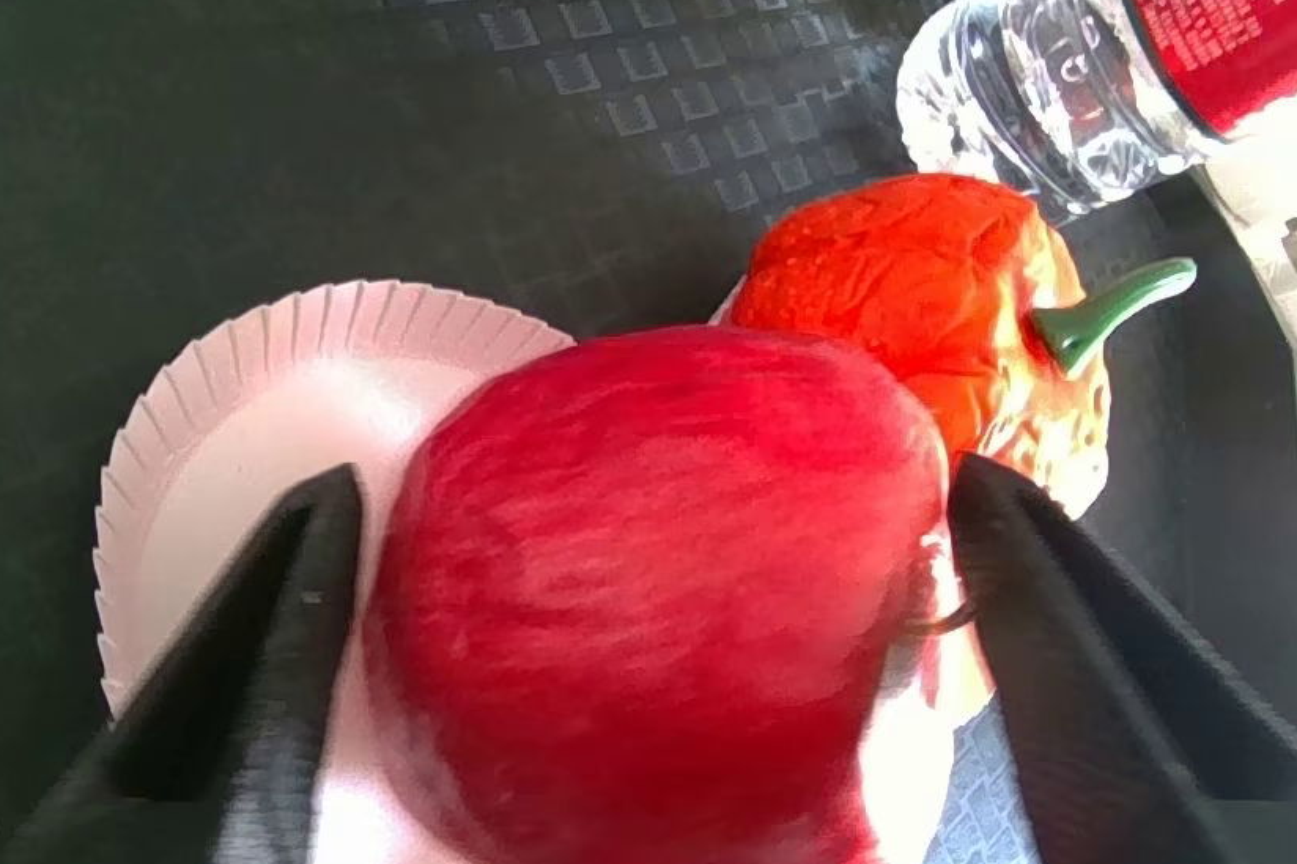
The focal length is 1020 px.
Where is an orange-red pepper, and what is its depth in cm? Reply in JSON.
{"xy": [916, 268], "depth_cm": 17.2}
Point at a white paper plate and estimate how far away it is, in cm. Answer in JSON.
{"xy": [321, 383], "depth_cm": 15.8}
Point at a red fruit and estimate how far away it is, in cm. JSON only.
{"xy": [608, 803], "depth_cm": 9.8}
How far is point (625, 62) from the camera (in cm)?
22.1
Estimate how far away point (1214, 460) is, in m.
0.332
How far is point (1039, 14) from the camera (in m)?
0.242
